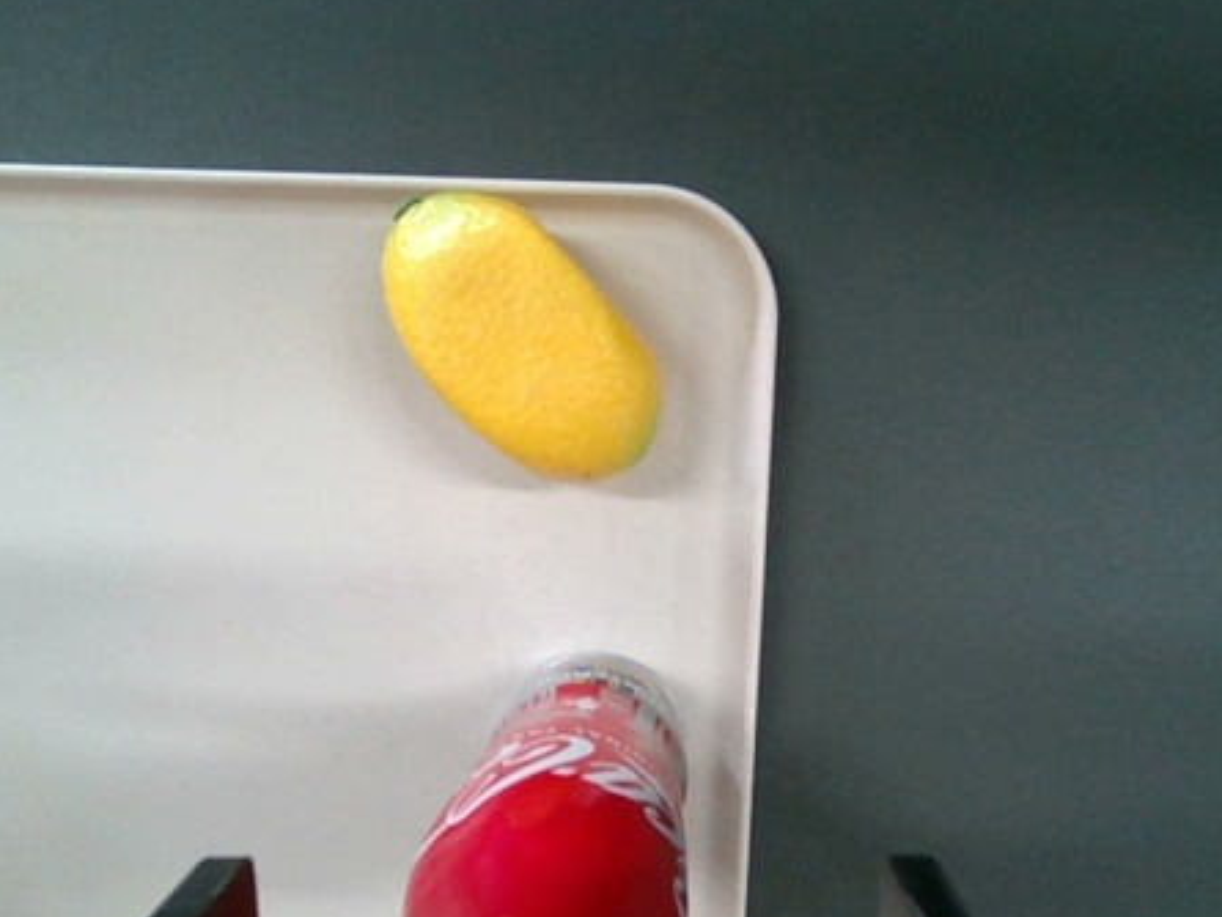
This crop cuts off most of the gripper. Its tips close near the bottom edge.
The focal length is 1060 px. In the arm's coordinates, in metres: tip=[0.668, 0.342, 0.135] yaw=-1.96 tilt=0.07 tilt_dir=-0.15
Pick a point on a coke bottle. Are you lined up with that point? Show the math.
Coke bottle: at (550, 912)
Where the gripper would land: (572, 810)
Error right in the picture ≈ -0.002 m
Error up in the picture ≈ -0.008 m
Picture right, in the arm's axes = (cos(yaw), sin(yaw)) = (cos(-1.96), sin(-1.96)) = (-0.379, -0.925)
Picture up, in the arm's axes = (-sin(yaw), cos(yaw)) = (0.925, -0.379)
Move = error right · picture right + error up · picture up = -0.002 · (-0.379, -0.925) + (-0.008) · (0.925, -0.379) = (-0.007, 0.005) m
New position = tip + move = (0.668, 0.342) + (-0.007, 0.005) = (0.661, 0.347) m
Distance to move = √((-0.007)² + 0.005²) = 0.009 m
Lined up (within 0.02 m)? 0.009 < 0.02, so yes
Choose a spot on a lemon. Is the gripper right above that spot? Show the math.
Lemon: at (523, 369)
Where the gripper would land: (572, 810)
Error right in the picture ≈ -0.015 m
Error up in the picture ≈ 0.081 m
Picture right, in the arm's axes = (cos(yaw), sin(yaw)) = (cos(-1.96), sin(-1.96)) = (-0.379, -0.925)
Picture up, in the arm's axes = (-sin(yaw), cos(yaw)) = (0.925, -0.379)
Move = error right · picture right + error up · picture up = -0.015 · (-0.379, -0.925) + 0.081 · (0.925, -0.379) = (0.081, -0.017) m
New position = tip + move = (0.668, 0.342) + (0.081, -0.017) = (0.749, 0.325) m
Distance to move = √(0.081² + (-0.017)²) = 0.083 m
Lined up (within 0.02 m)? 0.083 ≥ 0.02, so no
